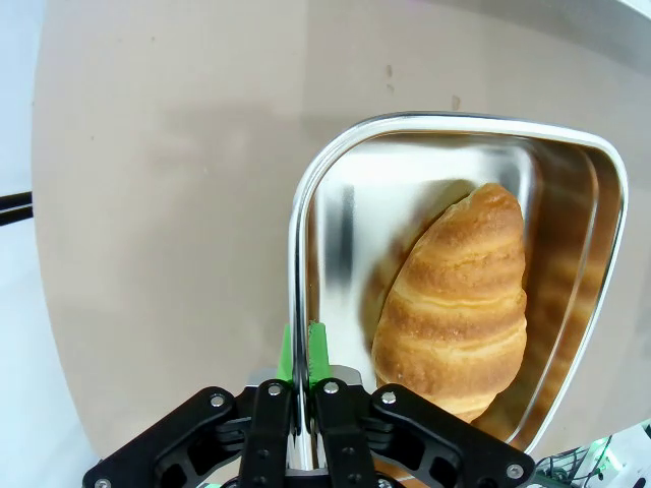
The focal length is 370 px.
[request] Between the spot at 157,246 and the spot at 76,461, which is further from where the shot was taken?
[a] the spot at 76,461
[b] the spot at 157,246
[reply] [a] the spot at 76,461
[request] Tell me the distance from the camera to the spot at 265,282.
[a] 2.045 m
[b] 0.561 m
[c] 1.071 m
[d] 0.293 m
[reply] [d] 0.293 m
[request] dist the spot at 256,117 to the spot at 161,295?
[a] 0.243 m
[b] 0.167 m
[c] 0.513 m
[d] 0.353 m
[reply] [b] 0.167 m
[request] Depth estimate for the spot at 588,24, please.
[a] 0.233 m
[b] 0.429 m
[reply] [a] 0.233 m
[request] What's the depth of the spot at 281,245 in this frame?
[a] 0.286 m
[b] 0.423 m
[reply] [a] 0.286 m
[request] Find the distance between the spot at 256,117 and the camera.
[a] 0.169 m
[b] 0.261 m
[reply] [b] 0.261 m
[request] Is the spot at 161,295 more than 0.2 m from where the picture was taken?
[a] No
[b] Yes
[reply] [b] Yes
